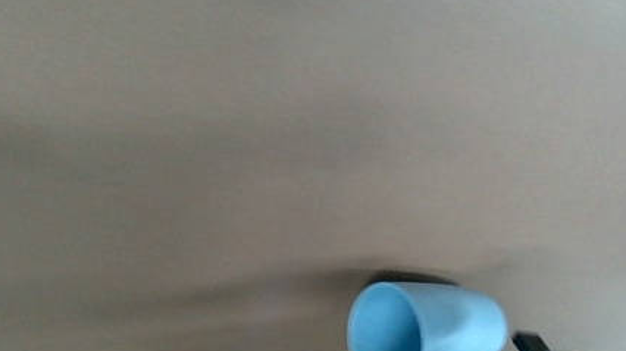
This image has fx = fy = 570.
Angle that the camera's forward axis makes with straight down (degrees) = 38
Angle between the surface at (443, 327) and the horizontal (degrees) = 51
